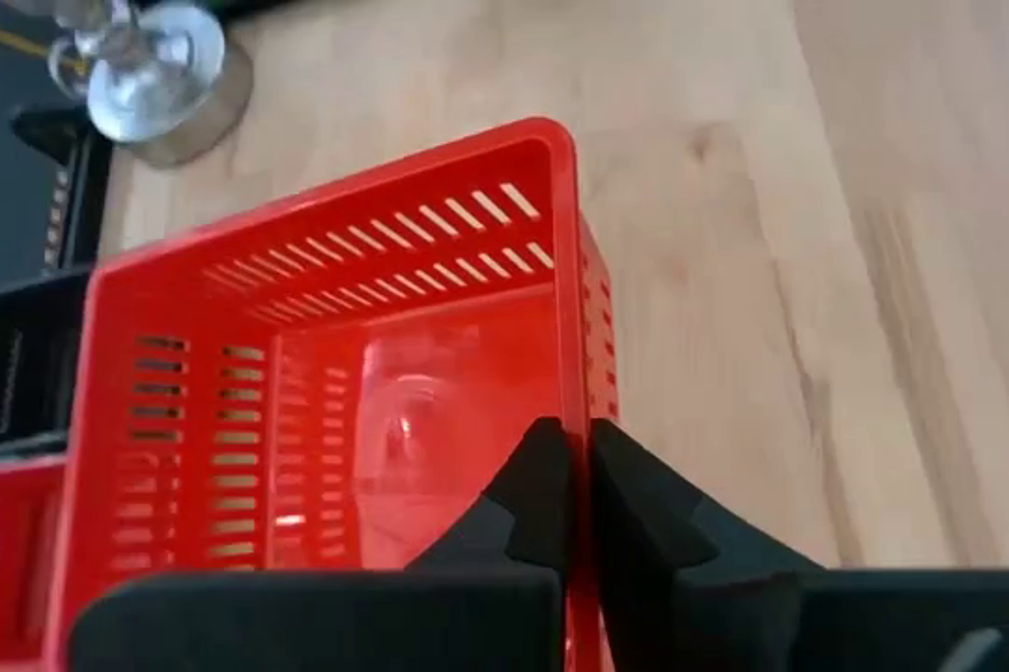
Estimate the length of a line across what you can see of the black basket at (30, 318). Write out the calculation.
Physical size ~ 11.2 cm
Edge pixels: (11, 455), (38, 280)
Size in the image = sqrt((38 - 11)**2 + (455 - 280)**2) = 177 px
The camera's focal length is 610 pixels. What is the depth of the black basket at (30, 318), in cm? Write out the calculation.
Distance from the camera = focal length * physical size / size in the image = 610 * 11.2 / 177 = 38.6 cm
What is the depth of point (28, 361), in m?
0.399
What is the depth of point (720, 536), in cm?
6.4
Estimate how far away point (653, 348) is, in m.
0.335
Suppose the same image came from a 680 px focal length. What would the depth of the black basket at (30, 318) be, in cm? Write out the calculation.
Distance from the camera = focal length * physical size / size in the image = 680 * 11.2 / 177 = 43.0 cm
